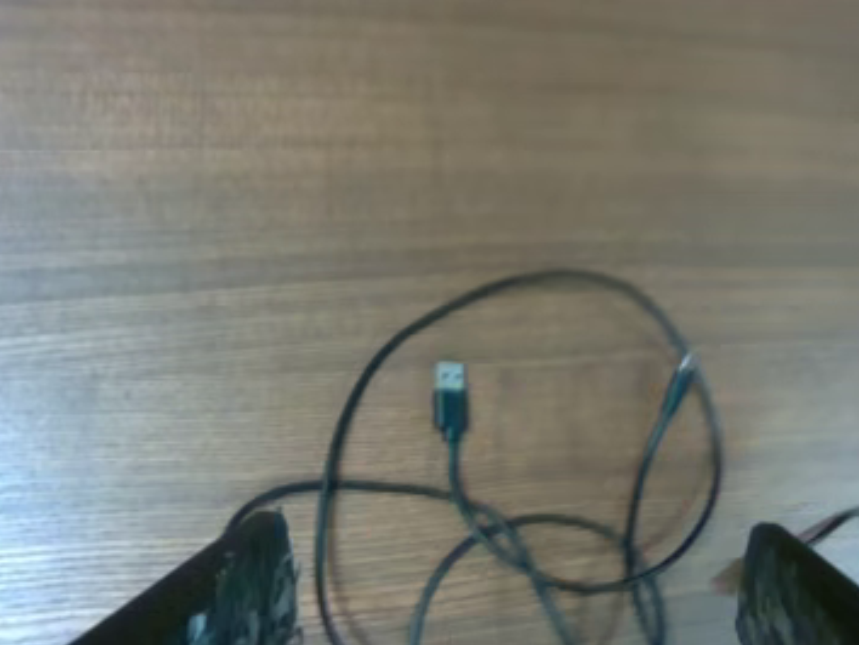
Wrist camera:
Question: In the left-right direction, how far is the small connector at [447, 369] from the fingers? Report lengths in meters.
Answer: From here, 0.035 m to the left.

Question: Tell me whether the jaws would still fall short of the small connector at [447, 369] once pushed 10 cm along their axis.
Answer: Yep

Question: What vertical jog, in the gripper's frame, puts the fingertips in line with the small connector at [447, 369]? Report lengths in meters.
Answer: You'd move 0.117 m down.

